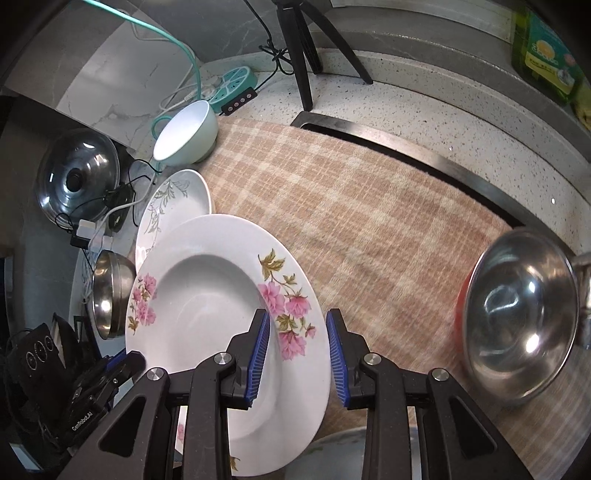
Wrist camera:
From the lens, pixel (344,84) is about 263 millimetres away.
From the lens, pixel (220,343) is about 154 millimetres away.
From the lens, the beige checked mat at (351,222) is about 191 millimetres away.
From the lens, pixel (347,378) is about 73 millimetres away.
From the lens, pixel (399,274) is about 167 millimetres away.
